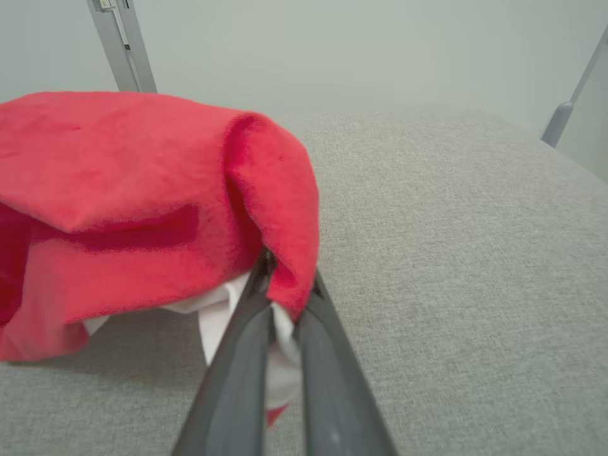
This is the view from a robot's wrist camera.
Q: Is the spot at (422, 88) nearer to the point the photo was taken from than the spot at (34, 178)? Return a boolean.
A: False
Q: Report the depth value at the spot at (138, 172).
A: About 90mm
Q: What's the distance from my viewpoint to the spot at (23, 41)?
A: About 518mm
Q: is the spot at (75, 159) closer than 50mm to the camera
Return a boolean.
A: False
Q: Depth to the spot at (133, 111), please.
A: About 121mm
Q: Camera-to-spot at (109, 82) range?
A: About 588mm
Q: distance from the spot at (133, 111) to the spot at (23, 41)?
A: About 675mm
